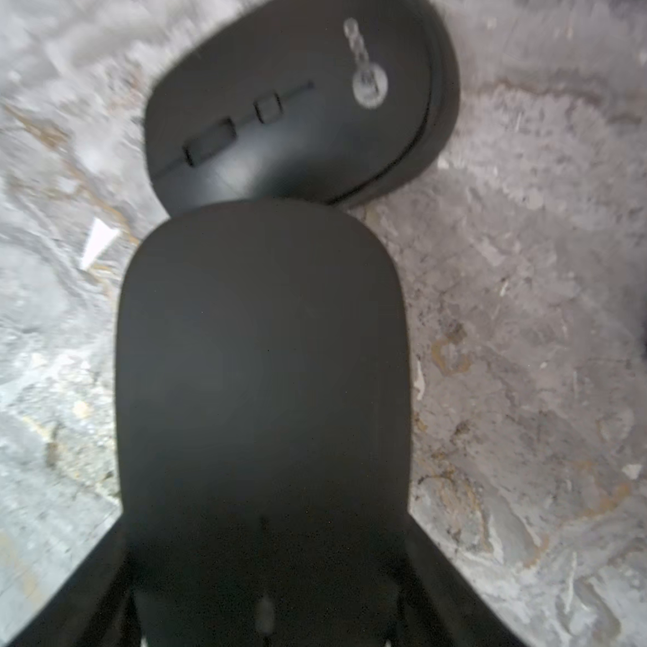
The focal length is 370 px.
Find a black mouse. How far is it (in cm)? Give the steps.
Location: (297, 96)
Opposite edges: (147, 104), (458, 86)
Apparent span = √((458 - 147)² + (104 - 86)²) = 312 px
Actual span ≈ 9.1 cm
Depth = focal length · actual span / apparent span = 370 · 9.1 / 312 = 10.8 cm
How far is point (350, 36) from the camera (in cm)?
9.7
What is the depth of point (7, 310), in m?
0.14
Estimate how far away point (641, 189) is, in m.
0.12
